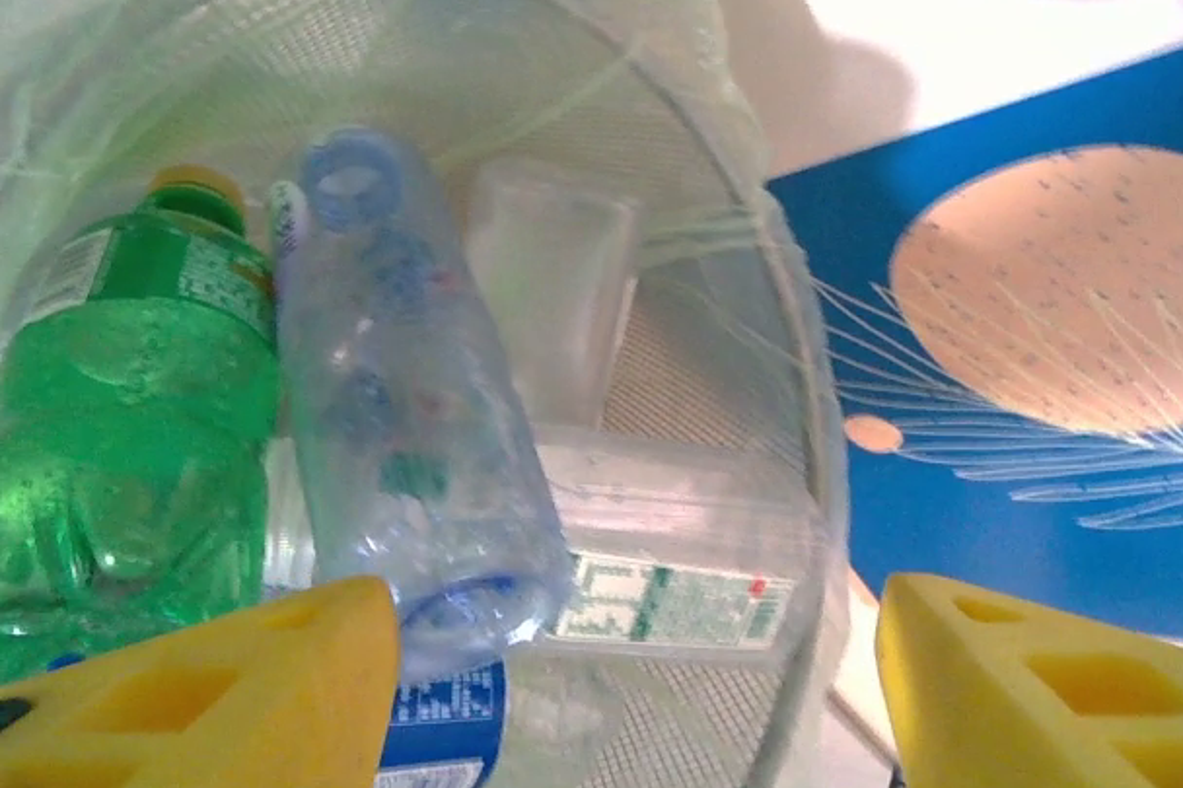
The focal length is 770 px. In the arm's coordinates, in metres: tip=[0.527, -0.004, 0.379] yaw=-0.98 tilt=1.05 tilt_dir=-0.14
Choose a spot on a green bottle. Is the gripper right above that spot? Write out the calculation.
Green bottle: at (141, 388)
Spot straight below the gripper: (263, 580)
Error right in the image ≈ -0.026 m
Error up in the image ≈ 0.039 m
Image right, in the arm's axes = (cos(yaw), sin(yaw)) = (cos(-0.98), sin(-0.98)) = (0.557, -0.830)
Image up, in the arm's axes = (-sin(yaw), cos(yaw)) = (0.830, 0.557)
Move = error right · image right + error up · image up = -0.026 · (0.557, -0.830) + 0.039 · (0.830, 0.557) = (0.018, 0.043) m
Target = tip + move = (0.527, -0.004) + (0.018, 0.043) = (0.545, 0.039) m
Distance to move = √(0.018² + 0.043²) = 0.047 m
Lined up (within 0.02 m)? 0.047 ≥ 0.02, so no
